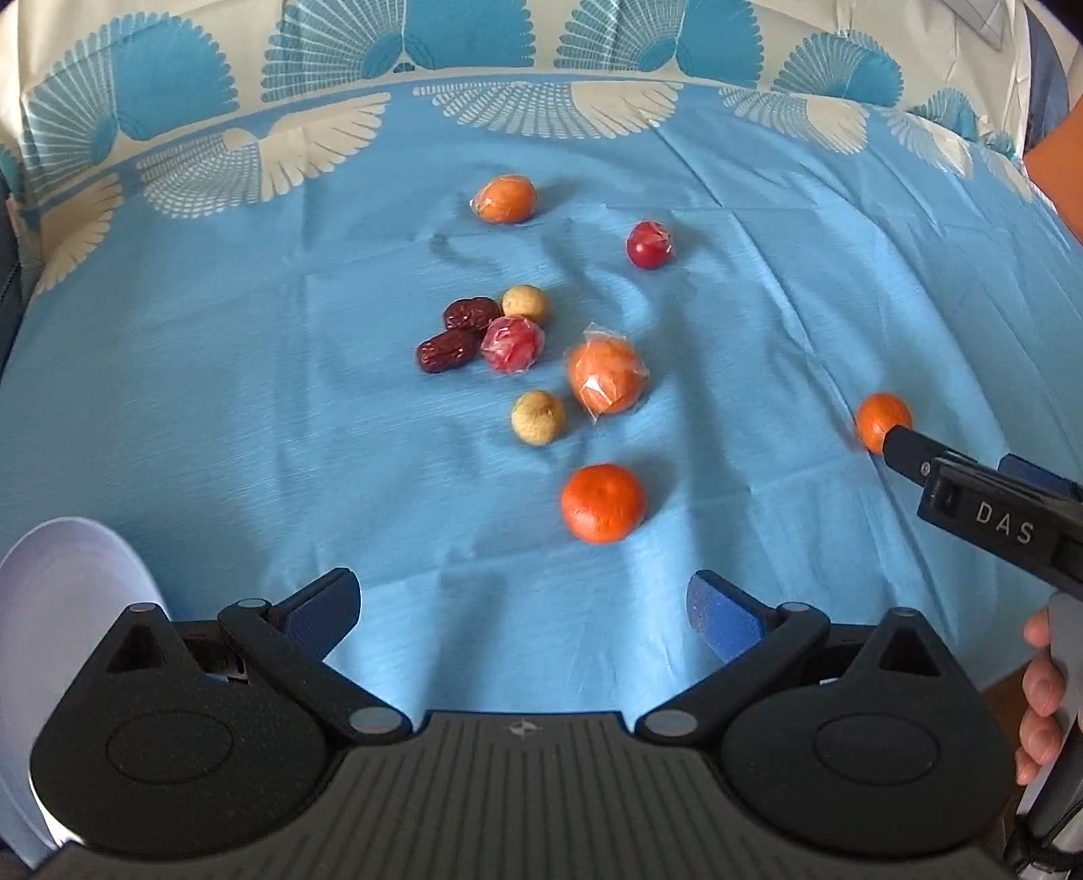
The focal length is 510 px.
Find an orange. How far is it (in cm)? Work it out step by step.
Position in the image: (603, 499)
Edges: (562, 510), (645, 496)
Apparent span = sqrt((645 - 562)**2 + (510 - 496)**2) = 84 px
Real span ~ 3.8 cm
Distance = focal length * real span / apparent span = 510 * 3.8 / 84 = 23.1 cm
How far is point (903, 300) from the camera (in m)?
0.312
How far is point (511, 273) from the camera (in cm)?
30.4
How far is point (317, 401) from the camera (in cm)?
26.3
